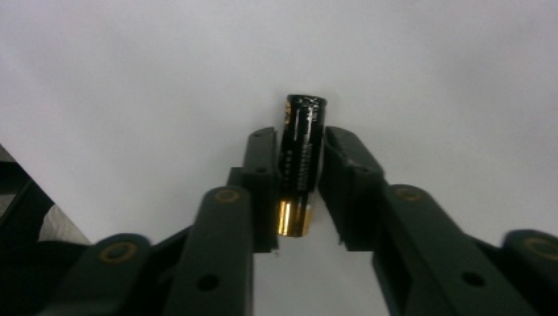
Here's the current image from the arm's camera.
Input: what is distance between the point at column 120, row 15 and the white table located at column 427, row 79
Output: about 0.115 meters
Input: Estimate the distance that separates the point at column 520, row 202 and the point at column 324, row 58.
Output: about 0.091 meters
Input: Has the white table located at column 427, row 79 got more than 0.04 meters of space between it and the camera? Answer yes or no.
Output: yes
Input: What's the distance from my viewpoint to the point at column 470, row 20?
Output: about 0.098 meters
